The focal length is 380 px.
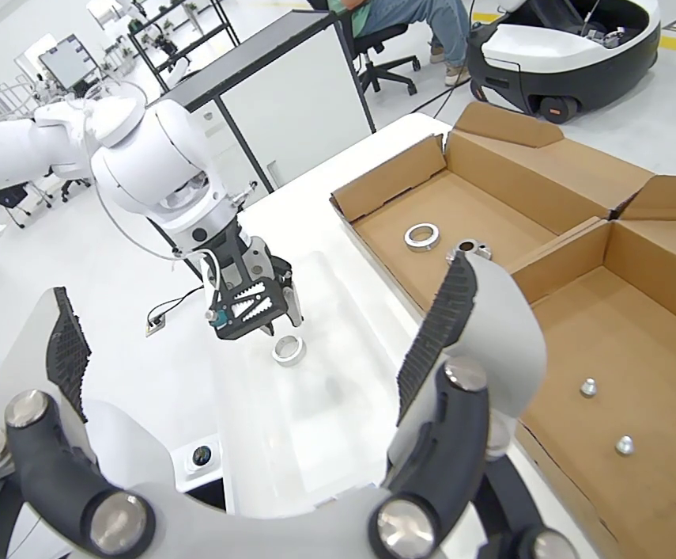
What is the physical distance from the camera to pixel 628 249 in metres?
0.450

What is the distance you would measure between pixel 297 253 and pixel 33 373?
633 millimetres

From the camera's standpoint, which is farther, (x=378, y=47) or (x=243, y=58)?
(x=378, y=47)

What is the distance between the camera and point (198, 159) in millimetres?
337

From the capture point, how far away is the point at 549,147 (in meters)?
0.784

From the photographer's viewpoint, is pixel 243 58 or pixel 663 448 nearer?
pixel 663 448

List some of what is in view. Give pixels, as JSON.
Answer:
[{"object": "ring", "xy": [291, 350]}]

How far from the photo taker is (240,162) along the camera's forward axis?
1.059m

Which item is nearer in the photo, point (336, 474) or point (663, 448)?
point (663, 448)

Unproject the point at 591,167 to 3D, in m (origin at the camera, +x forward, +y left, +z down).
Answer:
(0.698, -0.425, -0.190)

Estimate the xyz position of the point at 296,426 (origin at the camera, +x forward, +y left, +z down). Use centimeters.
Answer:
(47.9, 5.6, 18.4)

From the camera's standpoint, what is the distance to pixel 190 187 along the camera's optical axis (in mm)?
355

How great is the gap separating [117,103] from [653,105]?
2.044 m

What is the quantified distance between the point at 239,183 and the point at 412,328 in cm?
77.9

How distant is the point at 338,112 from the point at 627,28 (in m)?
1.363

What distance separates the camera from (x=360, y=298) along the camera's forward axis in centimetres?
58.3

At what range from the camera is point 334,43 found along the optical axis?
38.25 inches

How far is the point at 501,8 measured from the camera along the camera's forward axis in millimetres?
1765
